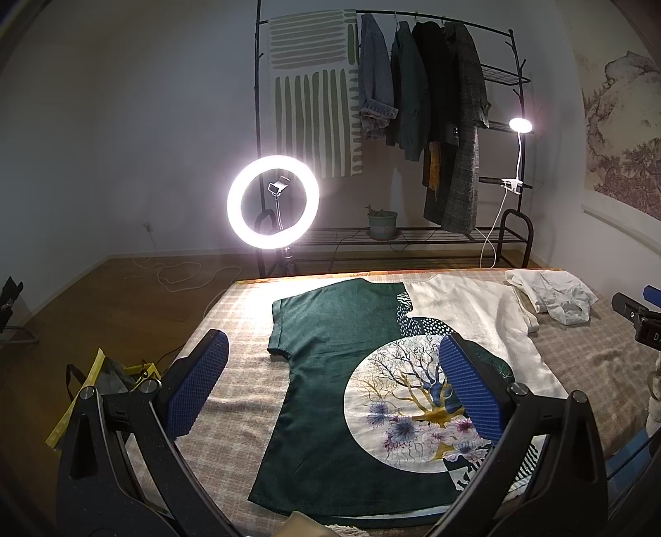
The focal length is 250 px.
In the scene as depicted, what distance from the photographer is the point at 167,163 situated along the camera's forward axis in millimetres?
1564

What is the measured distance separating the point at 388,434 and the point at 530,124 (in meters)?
1.220

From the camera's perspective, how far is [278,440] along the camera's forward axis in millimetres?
282

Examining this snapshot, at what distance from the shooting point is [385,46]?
718mm

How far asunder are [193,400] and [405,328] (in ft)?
1.530

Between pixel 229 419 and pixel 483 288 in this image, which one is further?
pixel 483 288

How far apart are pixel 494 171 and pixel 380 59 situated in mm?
1172

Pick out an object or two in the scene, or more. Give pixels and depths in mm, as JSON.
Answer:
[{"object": "bed", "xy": [240, 397], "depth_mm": 358}, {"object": "shirt", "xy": [351, 413], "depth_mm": 320}]

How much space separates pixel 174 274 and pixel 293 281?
1.267 m

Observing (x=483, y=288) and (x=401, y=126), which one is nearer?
(x=483, y=288)

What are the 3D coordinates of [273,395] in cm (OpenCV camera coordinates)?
(-9.3, 21.6, 36.2)

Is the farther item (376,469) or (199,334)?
(199,334)

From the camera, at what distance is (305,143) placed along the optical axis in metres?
1.102

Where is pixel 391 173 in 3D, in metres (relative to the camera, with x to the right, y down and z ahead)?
(0.379, -0.557, 1.519)

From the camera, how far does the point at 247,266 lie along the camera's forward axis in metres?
1.594

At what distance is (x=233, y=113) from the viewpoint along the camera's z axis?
1404 mm

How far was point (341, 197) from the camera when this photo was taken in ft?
5.248

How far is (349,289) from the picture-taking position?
25.23 inches
